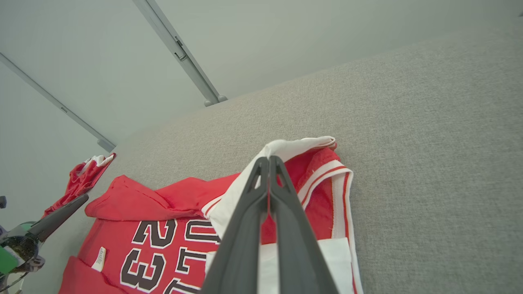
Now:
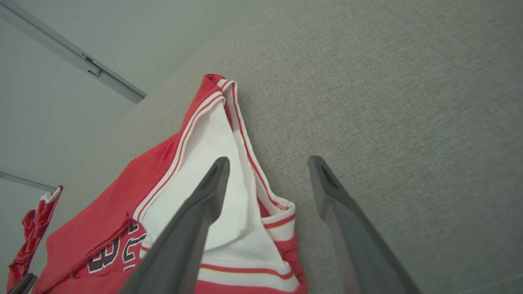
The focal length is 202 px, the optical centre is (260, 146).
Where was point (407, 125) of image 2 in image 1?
out of view
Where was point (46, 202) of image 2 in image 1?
[97, 165]
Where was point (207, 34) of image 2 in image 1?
[296, 56]
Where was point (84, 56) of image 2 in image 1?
[176, 39]
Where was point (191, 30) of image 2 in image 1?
[283, 47]
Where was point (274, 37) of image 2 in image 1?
[405, 123]
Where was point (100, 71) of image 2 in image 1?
[185, 56]
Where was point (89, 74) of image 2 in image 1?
[174, 56]
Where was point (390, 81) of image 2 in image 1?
out of view
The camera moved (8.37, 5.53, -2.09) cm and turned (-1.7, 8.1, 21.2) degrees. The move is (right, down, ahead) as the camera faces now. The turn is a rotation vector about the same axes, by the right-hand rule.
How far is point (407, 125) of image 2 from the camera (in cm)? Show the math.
Match in image 1: out of view, so can't triangulate
Estimated depth ~ 12.7 cm
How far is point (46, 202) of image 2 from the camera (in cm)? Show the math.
Match in image 1: (97, 165)
Lens distortion: too large to triangulate
Estimated depth ~ 46.9 cm
